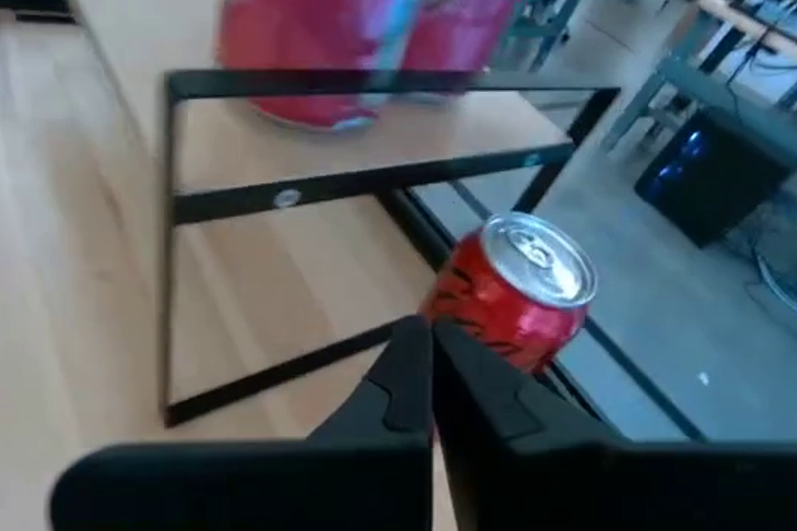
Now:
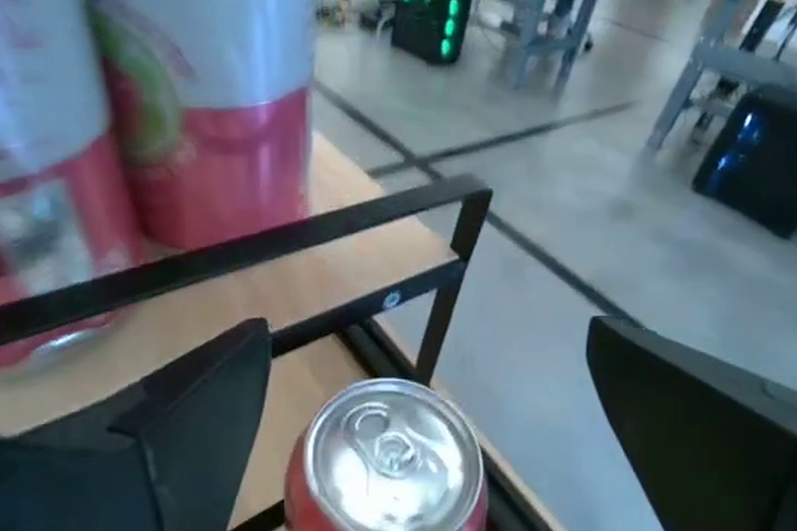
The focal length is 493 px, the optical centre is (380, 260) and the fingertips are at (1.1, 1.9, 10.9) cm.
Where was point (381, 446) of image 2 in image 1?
[532, 248]
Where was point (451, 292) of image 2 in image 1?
[552, 173]
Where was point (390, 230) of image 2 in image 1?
[525, 110]
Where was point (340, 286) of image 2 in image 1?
[497, 138]
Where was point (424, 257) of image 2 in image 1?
[551, 136]
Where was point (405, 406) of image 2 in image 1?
[541, 233]
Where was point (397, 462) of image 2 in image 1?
[543, 259]
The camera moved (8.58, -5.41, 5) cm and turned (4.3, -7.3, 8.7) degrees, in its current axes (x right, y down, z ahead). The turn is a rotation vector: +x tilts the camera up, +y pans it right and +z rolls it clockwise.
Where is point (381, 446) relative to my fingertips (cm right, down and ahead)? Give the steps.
Match in image 1: (532, 248)
Lens distortion: small
Corrected for the turn = (532, 248) rotated by (-4.3, 7.3, -8.7) degrees = (603, 256)
Shift in x = 603 − 381 = 222 px
Pixels from centre = 603 − 380 = 223 px
Depth = (focal length × move right − pixels from centre × move ahead) / shift = (493 × 8.58 − 223 × 5) / 222 = (4229.94 − 1115) / 222 = 3114.94 / 222 = 14.0 cm
Right of the camera = (x − centre x) × depth / focal length = (381 − 380) × 14.0 / 493 = 0.0 cm
Down from the camera = (y − centre y) × depth / focal length = (446 − 260) × 14.0 / 493 = 5.3 cm
From the fingertips = (right, down, depth) − fingertips = (0.0, 5.3, 14.0) − (1.1, 1.9, 10.9) = (-1.1, 3.4, 3.1) cm
Would the fingertips close on that exact spot? no
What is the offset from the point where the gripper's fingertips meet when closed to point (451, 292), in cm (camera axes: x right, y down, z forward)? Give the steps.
Match in image 1: (552, 173)
Lens distortion: small
Corrected for the turn = (552, 173) rotated by (-4.3, 7.3, -8.7) degrees = (610, 176)
Shift in x = 610 − 451 = 159 px
Pixels from centre = 610 − 380 = 230 px
Depth = (focal length × move right − pixels from centre × move ahead) / shift = (493 × 8.58 − 230 × 5) / 159 = (4229.94 − 1150) / 159 = 3079.94 / 159 = 19.4 cm
Right of the camera = (x − centre x) × depth / focal length = (451 − 380) × 19.4 / 493 = 2.8 cm
Down from the camera = (y − centre y) × depth / focal length = (292 − 260) × 19.4 / 493 = 1.3 cm
From the fingertips = (right, down, depth) − fingertips = (2.8, 1.3, 19.4) − (1.1, 1.9, 10.9) = (1.7, -0.6, 8.5) cm
Would the fingertips close on that exact spot? no
